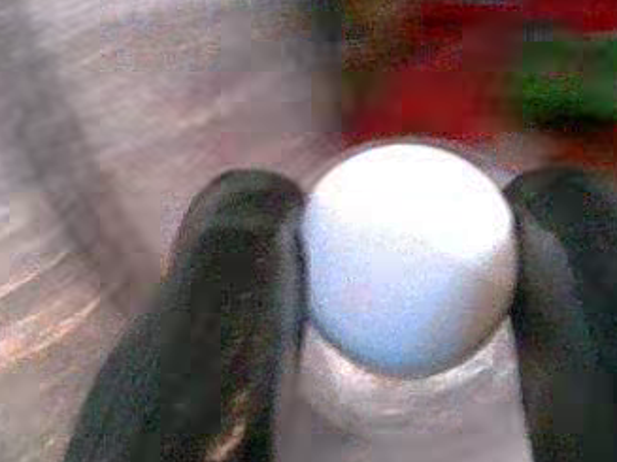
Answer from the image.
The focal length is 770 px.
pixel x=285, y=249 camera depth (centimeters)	8.4
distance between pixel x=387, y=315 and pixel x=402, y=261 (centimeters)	0.6
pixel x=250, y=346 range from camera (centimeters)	6.6
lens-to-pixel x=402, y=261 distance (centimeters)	8.9
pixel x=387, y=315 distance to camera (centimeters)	8.9
